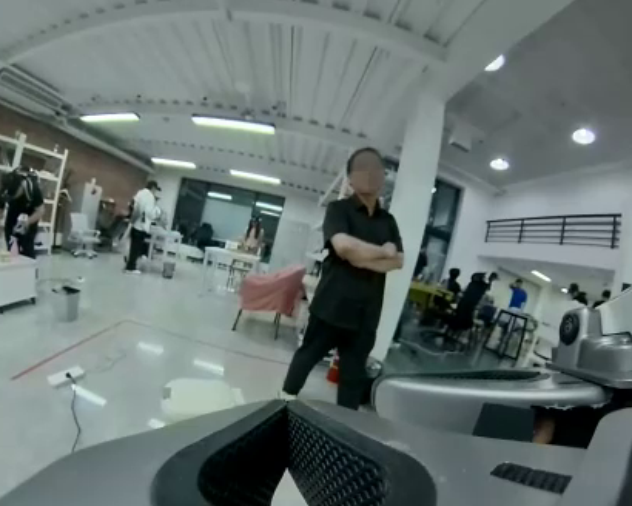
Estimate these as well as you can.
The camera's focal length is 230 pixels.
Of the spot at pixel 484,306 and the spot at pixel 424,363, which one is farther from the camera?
spot at pixel 484,306

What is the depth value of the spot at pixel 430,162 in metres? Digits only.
1.81

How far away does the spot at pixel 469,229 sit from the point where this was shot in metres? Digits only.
6.53

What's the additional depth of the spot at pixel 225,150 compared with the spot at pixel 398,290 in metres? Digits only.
2.96

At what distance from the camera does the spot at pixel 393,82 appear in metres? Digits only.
2.13

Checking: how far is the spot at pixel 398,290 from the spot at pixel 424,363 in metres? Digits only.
1.06

